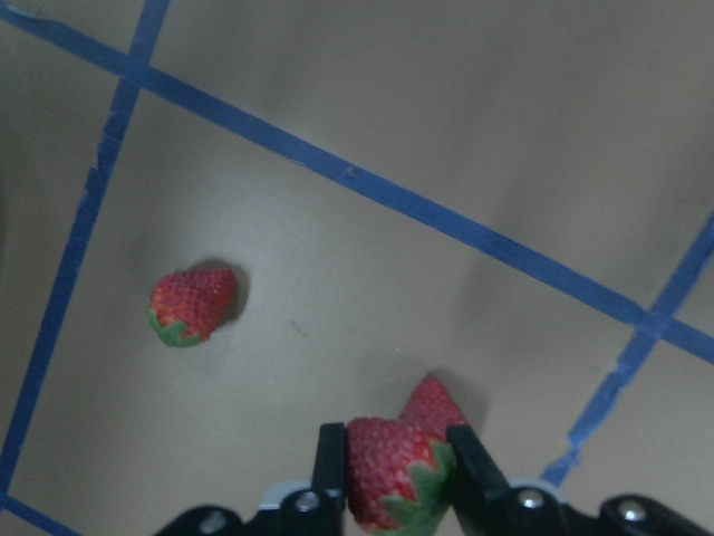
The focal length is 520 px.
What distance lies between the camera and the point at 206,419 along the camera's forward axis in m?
0.246

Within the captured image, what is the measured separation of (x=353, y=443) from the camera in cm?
14.1

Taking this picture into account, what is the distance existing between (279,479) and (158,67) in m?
0.192

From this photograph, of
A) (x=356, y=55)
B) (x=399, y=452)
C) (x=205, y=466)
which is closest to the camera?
(x=399, y=452)

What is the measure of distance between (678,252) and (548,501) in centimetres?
13.8

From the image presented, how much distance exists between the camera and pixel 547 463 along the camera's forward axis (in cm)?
22.9

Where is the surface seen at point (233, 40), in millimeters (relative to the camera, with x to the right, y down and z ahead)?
(-50, -92, 208)

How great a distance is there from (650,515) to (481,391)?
122mm

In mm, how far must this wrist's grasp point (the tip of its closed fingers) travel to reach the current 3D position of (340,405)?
78

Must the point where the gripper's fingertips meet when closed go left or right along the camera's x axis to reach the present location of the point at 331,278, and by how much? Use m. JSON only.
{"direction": "left", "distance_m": 0.024}

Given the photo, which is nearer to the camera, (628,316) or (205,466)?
(628,316)

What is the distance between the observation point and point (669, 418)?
0.716ft

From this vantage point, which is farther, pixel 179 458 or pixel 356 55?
pixel 179 458

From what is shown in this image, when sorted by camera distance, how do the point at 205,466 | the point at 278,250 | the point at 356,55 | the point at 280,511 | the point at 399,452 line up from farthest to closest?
the point at 205,466
the point at 278,250
the point at 356,55
the point at 399,452
the point at 280,511

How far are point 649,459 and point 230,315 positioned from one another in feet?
0.636

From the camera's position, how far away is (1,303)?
0.247 metres

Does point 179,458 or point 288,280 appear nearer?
point 288,280

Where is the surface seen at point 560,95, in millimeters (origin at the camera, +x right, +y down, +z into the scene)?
(77, -66, 197)

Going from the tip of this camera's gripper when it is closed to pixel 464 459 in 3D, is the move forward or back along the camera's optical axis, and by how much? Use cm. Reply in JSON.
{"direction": "back", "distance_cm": 2.5}

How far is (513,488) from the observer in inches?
4.55

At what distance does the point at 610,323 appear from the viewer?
213 millimetres

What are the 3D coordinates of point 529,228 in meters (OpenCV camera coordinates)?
(0.069, -0.017, 0.209)

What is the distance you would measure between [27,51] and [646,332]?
28.5 centimetres

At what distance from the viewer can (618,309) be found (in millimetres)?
211

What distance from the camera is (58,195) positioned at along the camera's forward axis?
0.231 m

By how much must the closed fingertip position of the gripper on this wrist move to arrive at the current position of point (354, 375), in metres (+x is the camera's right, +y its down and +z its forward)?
(-0.014, -0.011, 0.071)

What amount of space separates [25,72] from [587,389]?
0.906ft
